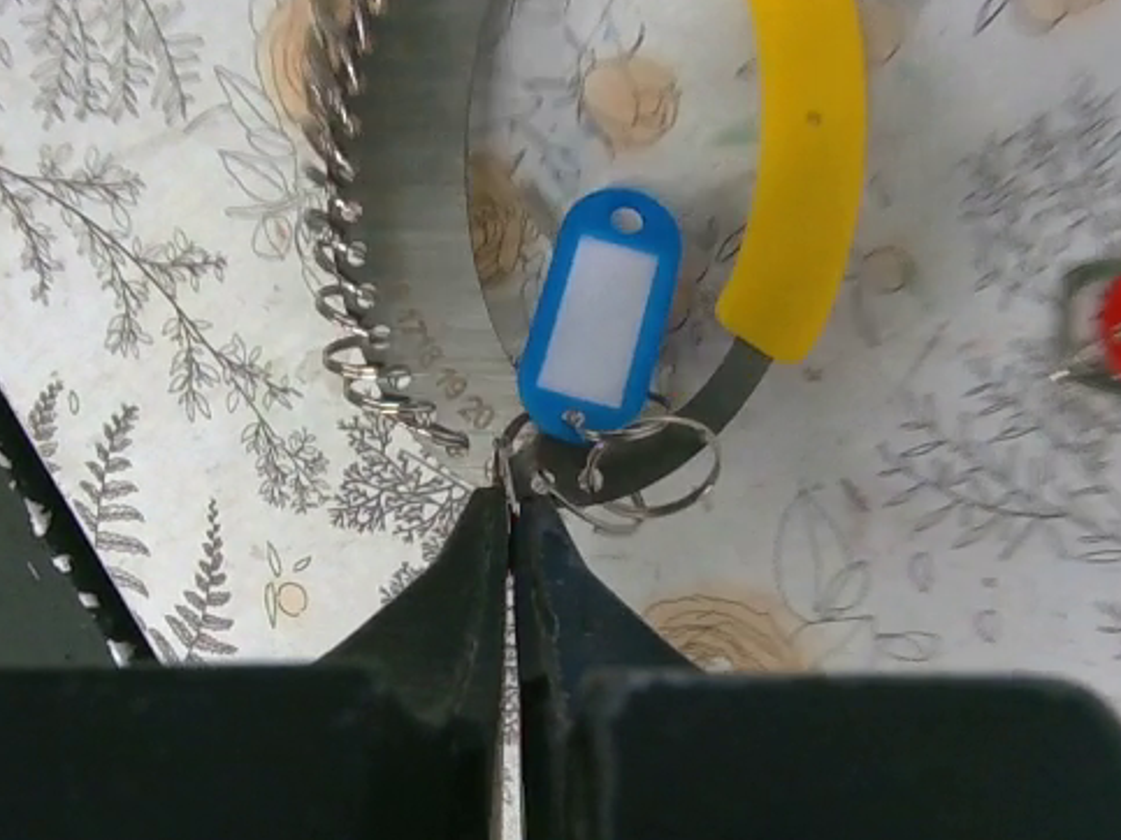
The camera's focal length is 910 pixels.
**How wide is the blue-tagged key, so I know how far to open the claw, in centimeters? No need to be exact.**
2

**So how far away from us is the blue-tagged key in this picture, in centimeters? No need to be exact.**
15

